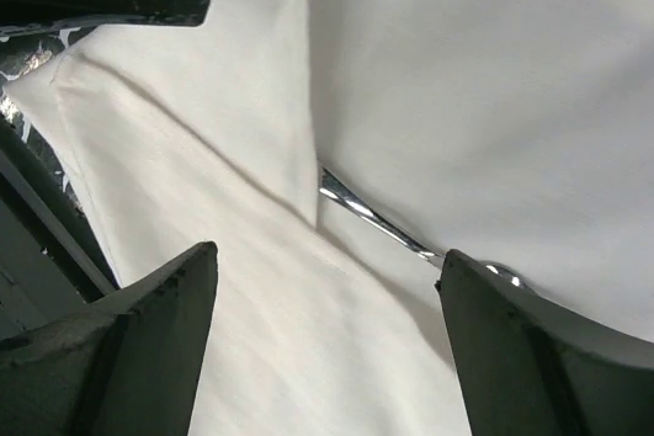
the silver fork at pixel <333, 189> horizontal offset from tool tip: 4 millimeters to the right
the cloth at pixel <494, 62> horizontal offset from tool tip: 63 millimeters to the right
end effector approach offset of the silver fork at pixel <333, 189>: 60 millimeters
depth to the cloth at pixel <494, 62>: 178 millimeters
